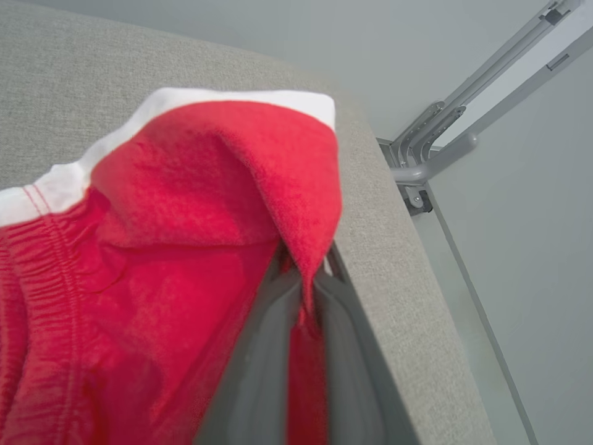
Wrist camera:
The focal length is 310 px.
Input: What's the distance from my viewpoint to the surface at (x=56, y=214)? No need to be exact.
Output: I'd estimate 14 cm.
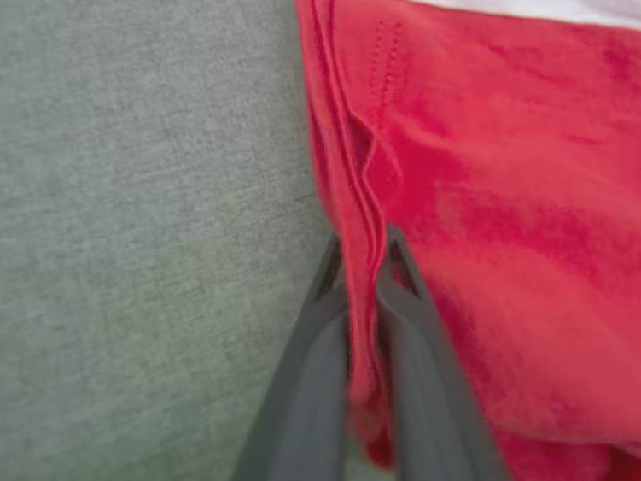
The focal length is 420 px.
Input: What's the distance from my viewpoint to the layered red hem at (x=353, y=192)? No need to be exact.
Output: I'd estimate 10 cm.
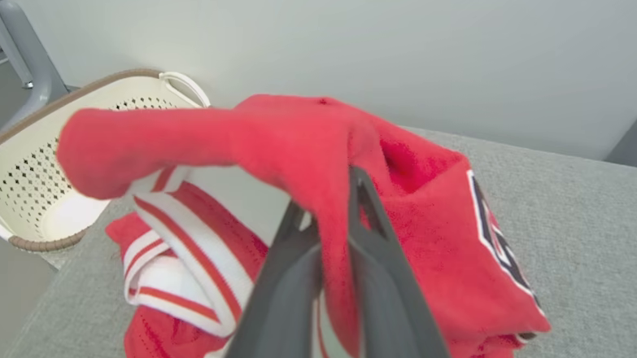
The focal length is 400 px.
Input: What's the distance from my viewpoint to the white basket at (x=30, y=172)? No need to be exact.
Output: I'd estimate 62 cm.
